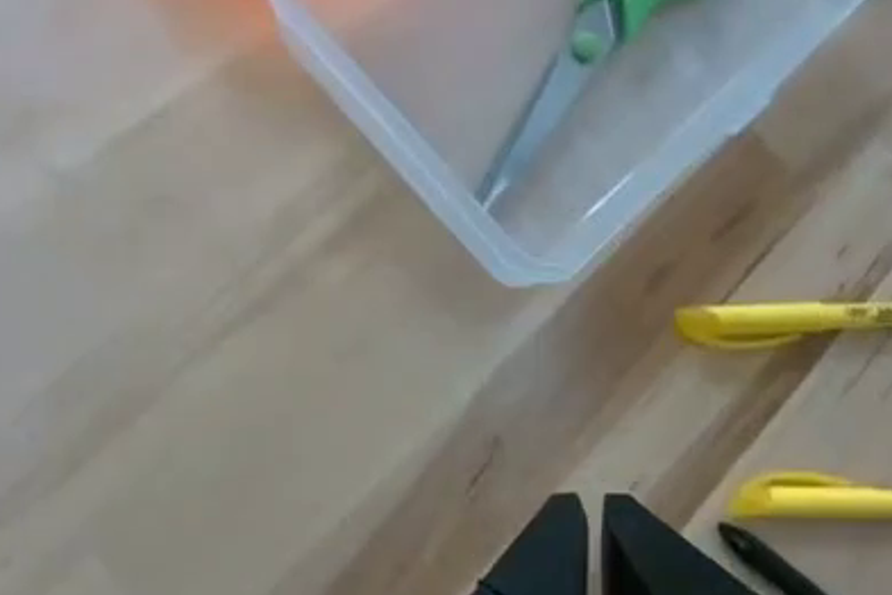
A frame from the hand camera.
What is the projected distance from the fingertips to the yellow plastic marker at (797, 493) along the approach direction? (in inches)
5.8 inches
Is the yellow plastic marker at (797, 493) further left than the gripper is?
no
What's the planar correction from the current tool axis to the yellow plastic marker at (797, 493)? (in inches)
right 3.4 inches, down 2.6 inches
